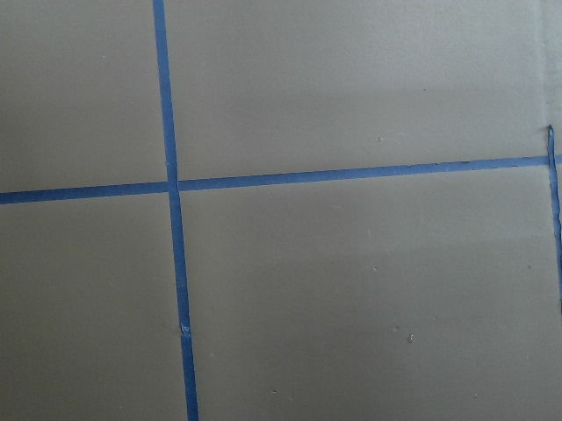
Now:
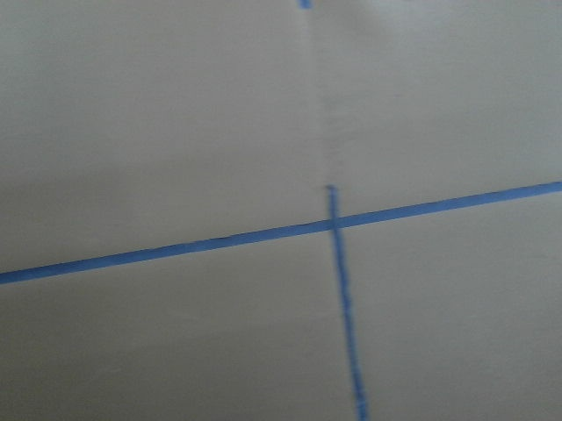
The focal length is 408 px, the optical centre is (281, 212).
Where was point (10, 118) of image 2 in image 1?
[244, 38]
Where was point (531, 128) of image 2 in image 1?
out of view
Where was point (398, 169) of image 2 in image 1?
out of view
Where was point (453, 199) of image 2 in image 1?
out of view
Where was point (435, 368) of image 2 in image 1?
out of view
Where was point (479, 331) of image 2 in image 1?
out of view
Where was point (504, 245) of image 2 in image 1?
out of view
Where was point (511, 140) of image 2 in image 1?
out of view
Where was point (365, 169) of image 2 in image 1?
out of view
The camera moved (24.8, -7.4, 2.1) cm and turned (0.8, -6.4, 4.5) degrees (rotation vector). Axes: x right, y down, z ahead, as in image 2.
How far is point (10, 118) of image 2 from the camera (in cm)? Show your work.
Same point in image 1: (244, 38)
Lens distortion: small
Without the rotation = (244, 38) rotated by (-0.8, 6.4, -4.5) degrees = (277, 47)
Shift in x = 277 − 10 = 267 px
Pixels from centre = 277 − 281 = -4 px
Depth = (focal length × move right − pixels from centre × move ahead) / shift = (408 × 24.8 − (-4) × 2.1) / 267 = (10118.4 − (-8.4)) / 267 = 10126.8 / 267 = 37.9 cm
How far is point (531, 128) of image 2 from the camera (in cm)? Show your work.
Same point in image 1: out of view, so can't triangulate
Depth by eye ≈ 39.8 cm
